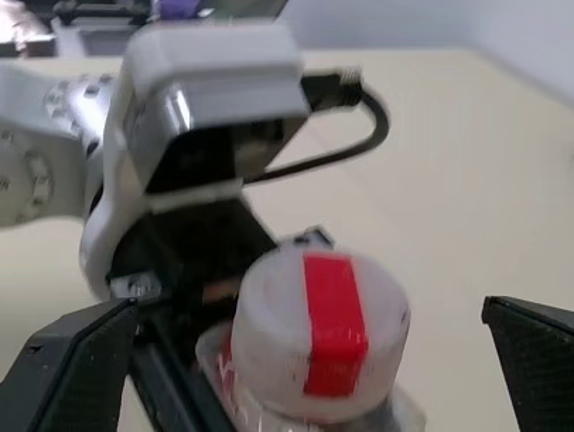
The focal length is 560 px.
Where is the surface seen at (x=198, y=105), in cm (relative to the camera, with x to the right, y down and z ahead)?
(-2.1, -2.6, 13.4)

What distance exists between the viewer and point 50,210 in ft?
0.747

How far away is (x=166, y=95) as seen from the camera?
133 mm

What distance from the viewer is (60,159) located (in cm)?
21.5

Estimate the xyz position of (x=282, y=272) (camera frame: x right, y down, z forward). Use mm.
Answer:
(-1, 13, 123)

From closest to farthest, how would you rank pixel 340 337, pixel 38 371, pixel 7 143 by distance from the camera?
1. pixel 38 371
2. pixel 340 337
3. pixel 7 143

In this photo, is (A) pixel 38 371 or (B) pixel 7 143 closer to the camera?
(A) pixel 38 371

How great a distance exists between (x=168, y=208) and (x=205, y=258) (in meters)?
0.022

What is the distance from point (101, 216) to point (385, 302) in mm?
103

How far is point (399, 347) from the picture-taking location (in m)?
0.114

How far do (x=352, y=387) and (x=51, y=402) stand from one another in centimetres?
6.4

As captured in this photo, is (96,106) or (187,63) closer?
(187,63)

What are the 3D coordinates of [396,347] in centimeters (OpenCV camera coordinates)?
(2.3, 2.7, 11.4)

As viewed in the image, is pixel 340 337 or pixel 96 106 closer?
pixel 340 337

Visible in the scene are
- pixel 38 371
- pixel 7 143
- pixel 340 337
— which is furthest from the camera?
pixel 7 143

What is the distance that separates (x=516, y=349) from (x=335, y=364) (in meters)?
0.032

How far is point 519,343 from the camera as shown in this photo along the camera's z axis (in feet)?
0.311

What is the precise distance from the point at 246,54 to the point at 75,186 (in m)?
0.114

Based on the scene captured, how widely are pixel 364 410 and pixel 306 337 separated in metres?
0.025

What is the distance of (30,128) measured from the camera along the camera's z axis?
206 mm

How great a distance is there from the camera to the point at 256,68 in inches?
5.61

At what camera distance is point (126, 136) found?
0.152m

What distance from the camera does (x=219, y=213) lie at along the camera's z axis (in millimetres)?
183
